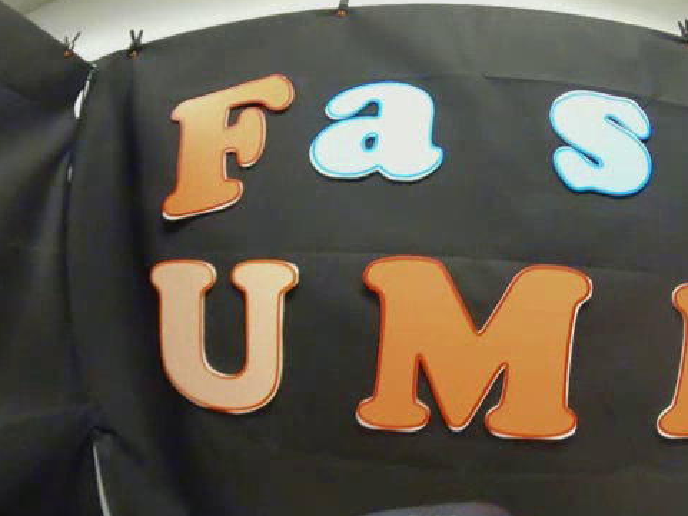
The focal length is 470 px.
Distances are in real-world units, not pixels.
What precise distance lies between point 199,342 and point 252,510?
41.4 cm

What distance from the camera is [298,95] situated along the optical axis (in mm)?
892

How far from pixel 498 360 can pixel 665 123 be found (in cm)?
62.9

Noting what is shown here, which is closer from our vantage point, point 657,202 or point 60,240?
point 657,202

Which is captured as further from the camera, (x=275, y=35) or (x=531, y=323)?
(x=275, y=35)

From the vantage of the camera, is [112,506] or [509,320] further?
[112,506]

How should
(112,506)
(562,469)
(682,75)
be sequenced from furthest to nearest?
(112,506) > (682,75) > (562,469)

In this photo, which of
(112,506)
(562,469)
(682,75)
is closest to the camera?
(562,469)

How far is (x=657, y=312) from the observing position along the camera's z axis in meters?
0.639

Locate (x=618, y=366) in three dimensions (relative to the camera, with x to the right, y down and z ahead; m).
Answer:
(0.455, 0.187, 0.638)

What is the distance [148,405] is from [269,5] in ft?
3.723

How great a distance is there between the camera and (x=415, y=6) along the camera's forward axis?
0.878 metres

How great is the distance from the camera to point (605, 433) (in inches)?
24.39

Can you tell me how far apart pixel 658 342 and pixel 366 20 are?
3.080 feet

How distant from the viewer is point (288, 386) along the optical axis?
0.786m

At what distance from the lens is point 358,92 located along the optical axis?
0.856 metres

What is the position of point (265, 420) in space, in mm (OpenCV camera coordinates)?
(-153, 340, 795)

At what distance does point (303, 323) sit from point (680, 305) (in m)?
0.668

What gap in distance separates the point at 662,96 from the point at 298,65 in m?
0.752

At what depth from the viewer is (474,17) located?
2.742 ft

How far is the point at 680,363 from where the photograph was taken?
60.8cm

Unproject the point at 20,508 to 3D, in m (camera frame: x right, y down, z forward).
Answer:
(-0.685, 0.518, 0.619)

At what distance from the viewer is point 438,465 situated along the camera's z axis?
2.237 feet
